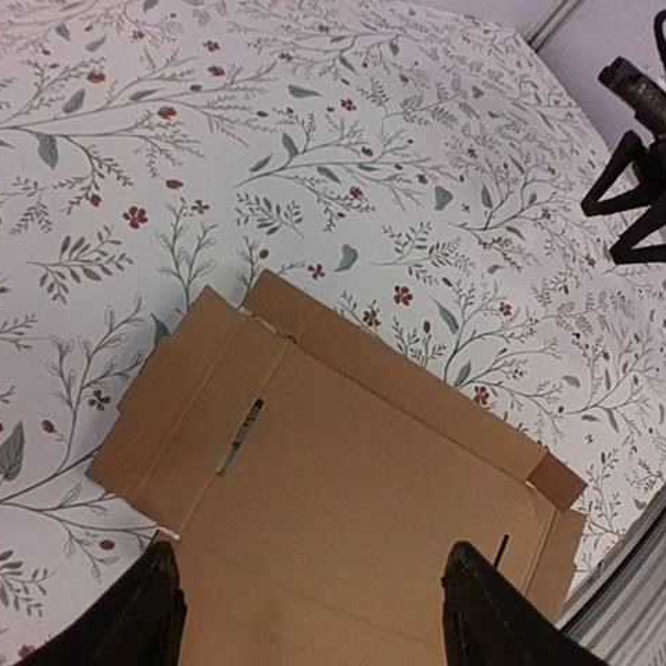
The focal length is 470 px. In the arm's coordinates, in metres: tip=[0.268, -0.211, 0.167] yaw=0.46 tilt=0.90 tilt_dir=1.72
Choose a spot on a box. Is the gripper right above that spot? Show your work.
Box: pixel (317, 471)
Spot straight below the gripper: (202, 537)
Error right in the picture: about 0.064 m
Error up in the picture: about 0.041 m
Picture right, in the arm's axes = (cos(yaw), sin(yaw)) = (cos(0.46), sin(0.46)) = (0.896, 0.444)
Picture up, in the arm's axes = (-sin(yaw), cos(yaw)) = (-0.444, 0.896)
Move = error right * picture right + error up * picture up = 0.064 * (0.896, 0.444) + 0.041 * (-0.444, 0.896) = (0.039, 0.065) m
Target = tip + move = (0.268, -0.211) + (0.039, 0.065) = (0.307, -0.146) m
Distance to move = sqrt(0.039^2 + 0.065^2) = 0.076 m
Lined up (within 0.02 m)? 0.076 >= 0.02, so no
